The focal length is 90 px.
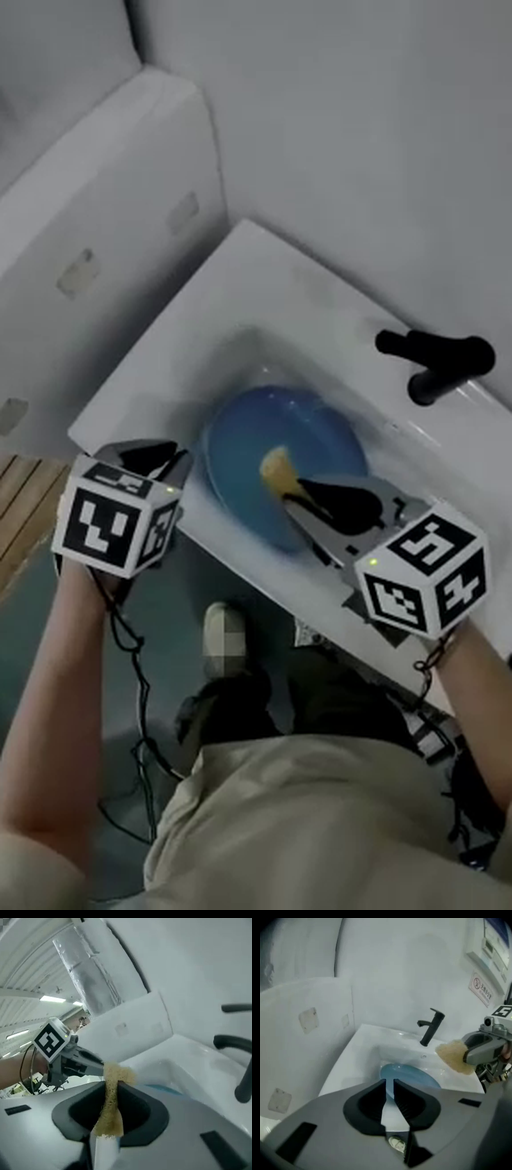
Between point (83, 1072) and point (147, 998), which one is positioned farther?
point (147, 998)

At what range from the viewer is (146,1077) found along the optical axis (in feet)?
1.144

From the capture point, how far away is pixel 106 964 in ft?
1.213

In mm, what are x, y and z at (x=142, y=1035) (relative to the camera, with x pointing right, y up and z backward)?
(86, 42, -460)

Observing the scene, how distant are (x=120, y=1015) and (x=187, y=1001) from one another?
28.8 cm

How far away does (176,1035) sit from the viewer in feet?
1.321

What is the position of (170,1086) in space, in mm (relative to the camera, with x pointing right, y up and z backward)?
(187, -171, -330)

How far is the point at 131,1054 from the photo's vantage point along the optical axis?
0.485 metres

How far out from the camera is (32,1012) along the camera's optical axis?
2.041 m

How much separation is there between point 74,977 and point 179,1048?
0.642 metres

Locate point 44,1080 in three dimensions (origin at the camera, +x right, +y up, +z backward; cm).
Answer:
(-19.8, -9.6, -15.5)

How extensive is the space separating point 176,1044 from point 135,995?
0.333m

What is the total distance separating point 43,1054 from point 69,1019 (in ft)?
20.218

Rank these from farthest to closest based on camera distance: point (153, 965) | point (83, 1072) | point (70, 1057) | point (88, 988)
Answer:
1. point (88, 988)
2. point (153, 965)
3. point (83, 1072)
4. point (70, 1057)

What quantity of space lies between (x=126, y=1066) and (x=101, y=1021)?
0.245 m

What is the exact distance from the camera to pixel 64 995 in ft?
8.352

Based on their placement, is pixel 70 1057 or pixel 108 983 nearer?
pixel 70 1057

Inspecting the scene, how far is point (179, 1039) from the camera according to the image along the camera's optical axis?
1.213 ft

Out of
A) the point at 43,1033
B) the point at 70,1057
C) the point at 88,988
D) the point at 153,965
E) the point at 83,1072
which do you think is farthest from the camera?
the point at 88,988

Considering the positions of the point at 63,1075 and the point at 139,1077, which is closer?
the point at 63,1075

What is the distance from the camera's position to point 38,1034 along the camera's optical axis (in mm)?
120

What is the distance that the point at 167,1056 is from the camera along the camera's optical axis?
0.339 metres

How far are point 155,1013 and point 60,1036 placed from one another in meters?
0.429
